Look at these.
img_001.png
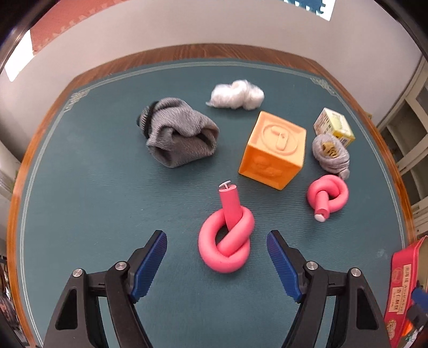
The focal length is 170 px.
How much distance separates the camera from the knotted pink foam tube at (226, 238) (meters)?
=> 0.135
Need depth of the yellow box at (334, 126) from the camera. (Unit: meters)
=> 0.176
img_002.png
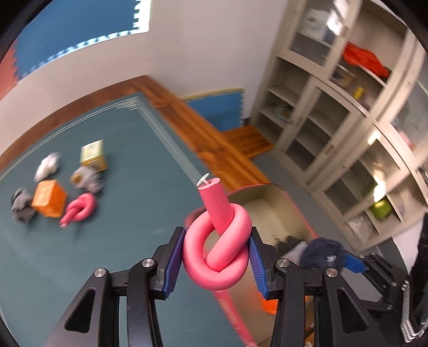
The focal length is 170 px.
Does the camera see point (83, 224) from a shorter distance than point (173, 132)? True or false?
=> True.
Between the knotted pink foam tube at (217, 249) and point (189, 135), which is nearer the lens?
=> knotted pink foam tube at (217, 249)
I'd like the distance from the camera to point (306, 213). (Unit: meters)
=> 1.202
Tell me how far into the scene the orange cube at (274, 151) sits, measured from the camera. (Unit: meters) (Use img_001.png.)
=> 0.140
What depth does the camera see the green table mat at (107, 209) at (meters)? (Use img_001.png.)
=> 0.159
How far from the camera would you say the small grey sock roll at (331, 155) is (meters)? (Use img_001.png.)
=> 0.173
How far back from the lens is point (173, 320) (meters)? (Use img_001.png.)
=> 0.118
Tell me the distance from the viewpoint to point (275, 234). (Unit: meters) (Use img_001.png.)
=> 0.104
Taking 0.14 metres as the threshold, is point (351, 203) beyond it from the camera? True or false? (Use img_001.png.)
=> True.
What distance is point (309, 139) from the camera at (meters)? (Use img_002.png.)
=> 1.323
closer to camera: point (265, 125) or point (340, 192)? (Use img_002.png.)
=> point (340, 192)
